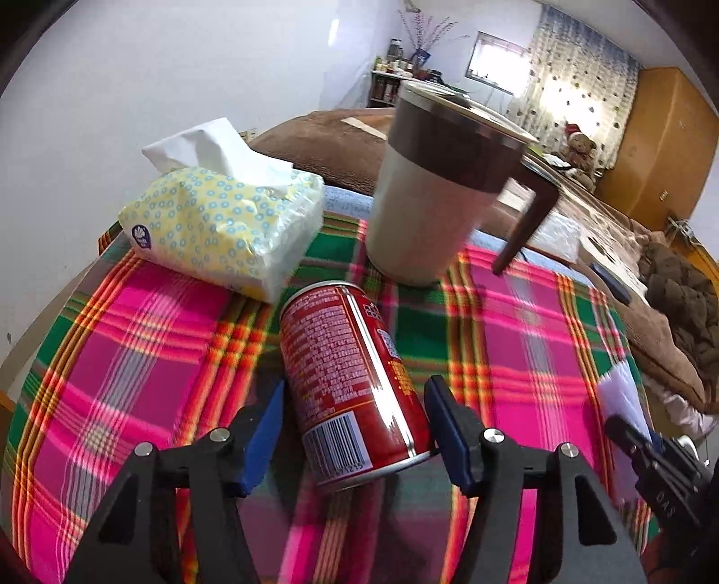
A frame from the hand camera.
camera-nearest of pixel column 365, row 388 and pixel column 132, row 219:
pixel column 365, row 388
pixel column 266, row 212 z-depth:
14.5 centimetres
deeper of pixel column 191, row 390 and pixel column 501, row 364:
pixel column 501, row 364
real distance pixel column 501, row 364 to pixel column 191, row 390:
19.2 centimetres
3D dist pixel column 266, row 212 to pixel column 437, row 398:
12.9 centimetres
